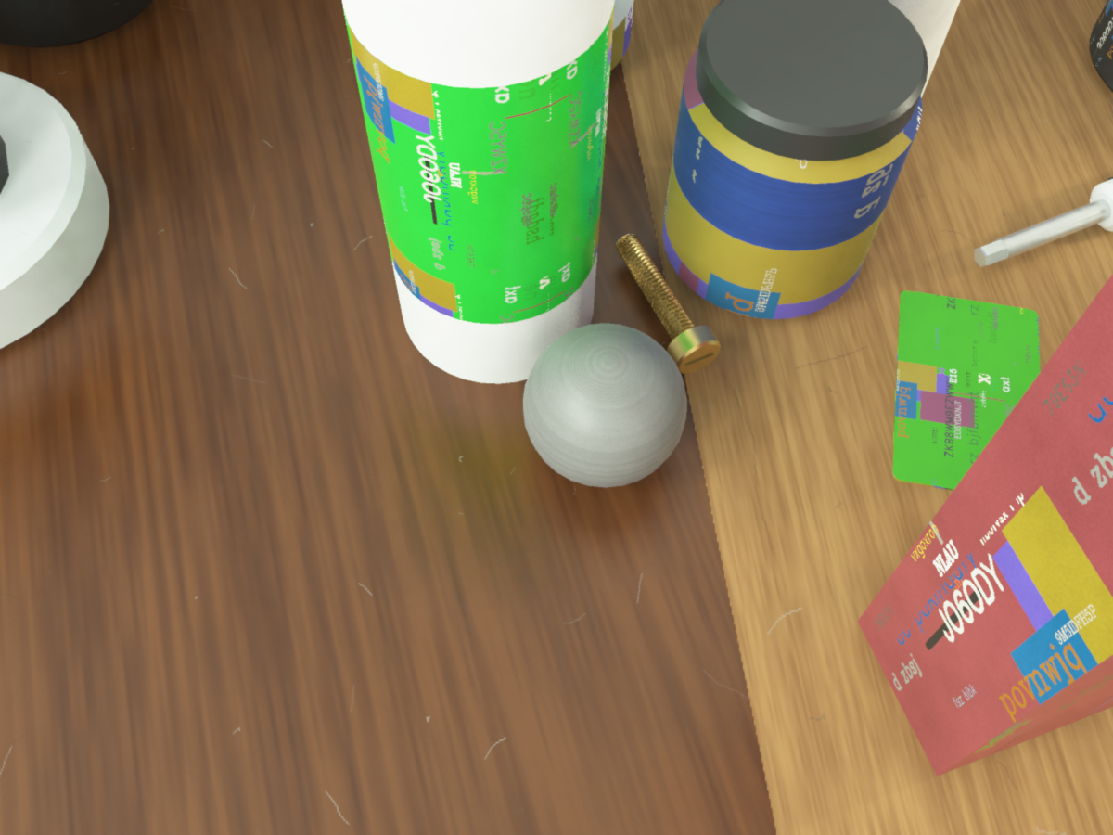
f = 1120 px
Let me know the depth of the card at pixel (956, 381).
Options: 0.425 meters | 0.639 meters | 0.283 meters | 0.960 meters
0.425 meters
Let me know the depth of the ball at pixel (605, 404).
Options: 0.359 meters | 0.610 meters
0.359 meters
Let me know the depth of the jar at pixel (789, 149).
Options: 0.688 meters | 0.358 meters
0.358 meters
